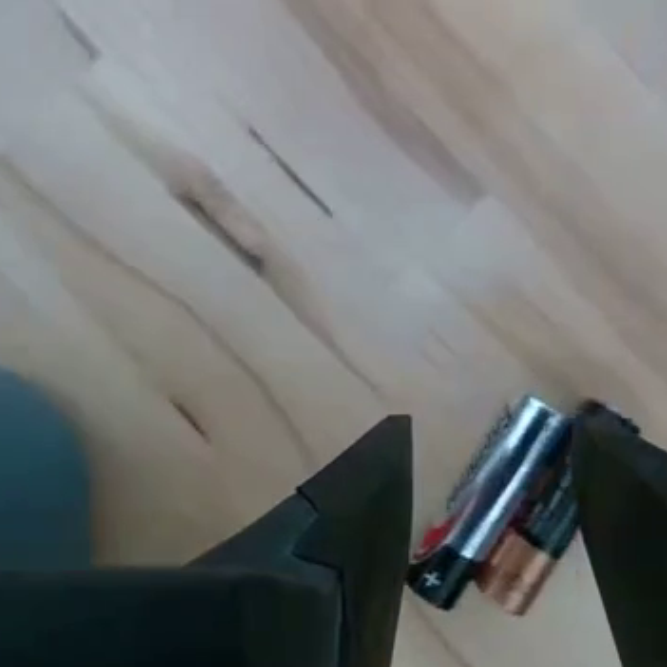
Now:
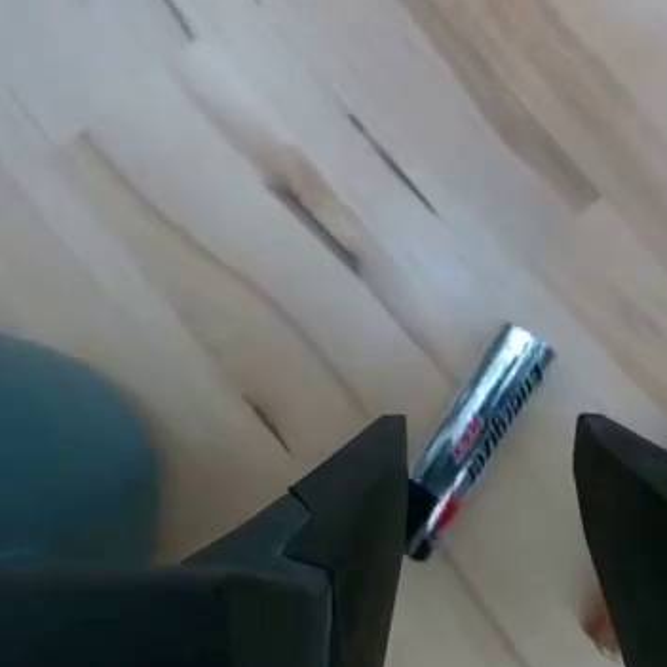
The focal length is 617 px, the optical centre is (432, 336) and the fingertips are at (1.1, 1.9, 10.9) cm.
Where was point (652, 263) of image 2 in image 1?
[537, 254]
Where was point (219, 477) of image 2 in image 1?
[149, 478]
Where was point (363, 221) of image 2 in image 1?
[266, 226]
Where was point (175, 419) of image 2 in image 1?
[105, 424]
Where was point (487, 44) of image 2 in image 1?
[373, 49]
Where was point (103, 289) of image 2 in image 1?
[30, 304]
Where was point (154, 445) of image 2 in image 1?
[86, 451]
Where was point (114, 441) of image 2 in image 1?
[46, 449]
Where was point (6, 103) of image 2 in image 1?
out of view
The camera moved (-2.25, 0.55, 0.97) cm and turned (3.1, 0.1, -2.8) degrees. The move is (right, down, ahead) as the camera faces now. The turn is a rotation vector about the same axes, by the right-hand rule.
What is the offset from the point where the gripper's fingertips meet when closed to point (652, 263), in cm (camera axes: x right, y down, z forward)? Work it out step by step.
Match in image 1: (537, 254)
Lens distortion: small
Without the rotation = (537, 254) rotated by (-3.1, -0.1, 2.8) degrees = (538, 293)
Shift in x = 538 − 652 = -114 px
Pixels from centre = 538 − 432 = 106 px
Depth = (focal length × move right − pixels from centre × move ahead) ÷ shift = (617 × (-2.25) − 106 × 0.97) ÷ (-114) = (-1388.25 − 102.82) ÷ (-114) = -1491.07 ÷ (-114) = 13.1 cm
Right of the camera = (x − centre x) × depth ÷ focal length = (652 − 432) × 13.1 ÷ 617 = 4.7 cm
Down from the camera = (y − centre y) × depth ÷ focal length = (263 − 336) × 13.1 ÷ 617 = -1.5 cm
Offset = (right, down, depth) − fingertips = (4.7, -1.5, 13.1) − (1.1, 1.9, 10.9) = (3.6, -3.4, 2.2) cm
Between the fingers? no
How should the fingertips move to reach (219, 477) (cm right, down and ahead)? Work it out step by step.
Match in image 1: (149, 478)
Lens distortion: small
Without the rotation = (149, 478) rotated by (-3.1, -0.1, 2.8) degrees = (136, 499)
Shift in x = 136 − 219 = -83 px
Pixels from centre = 136 − 432 = -296 px
Depth = (focal length × move right − pixels from centre × move ahead) ÷ shift = (617 × (-2.25) − (-296) × 0.97) ÷ (-83) = (-1388.25 − (-287.12)) ÷ (-83) = -1101.13 ÷ (-83) = 13.3 cm
Right of the camera = (x − centre x) × depth ÷ focal length = (219 − 432) × 13.3 ÷ 617 = -4.6 cm
Down from the camera = (y − centre y) × depth ÷ focal length = (477 − 336) × 13.3 ÷ 617 = 3.0 cm
Offset = (right, down, depth) − fingertips = (-4.6, 3.0, 13.3) − (1.1, 1.9, 10.9) = (-5.7, 1.1, 2.4) cm
Between the fingers? no
